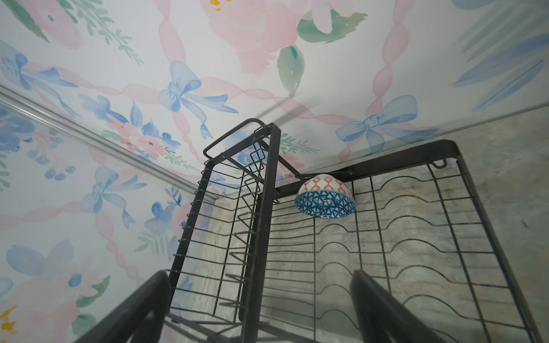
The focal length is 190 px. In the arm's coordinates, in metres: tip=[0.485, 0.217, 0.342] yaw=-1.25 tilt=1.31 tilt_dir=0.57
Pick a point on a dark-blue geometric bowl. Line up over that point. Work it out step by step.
Dark-blue geometric bowl: at (324, 197)
Spot straight below the gripper: (412, 330)
Gap right in the image ~ -0.035 m
Gap up in the image ~ 0.177 m
Image right, in the arm's axes = (cos(yaw), sin(yaw)) = (cos(-1.25), sin(-1.25)) = (0.315, -0.949)
Image up, in the arm's axes = (-sin(yaw), cos(yaw)) = (0.949, 0.315)
Move = gap right * image right + gap up * image up = -0.035 * (0.315, -0.949) + 0.177 * (0.949, 0.315) = (0.157, 0.089) m
New position = tip + move = (0.485, 0.217) + (0.157, 0.089) = (0.642, 0.306) m
Distance to move = sqrt(0.157**2 + 0.089**2) = 0.180 m
Lined up to begin with (within 0.02 m)? 0.180 >= 0.02, so no
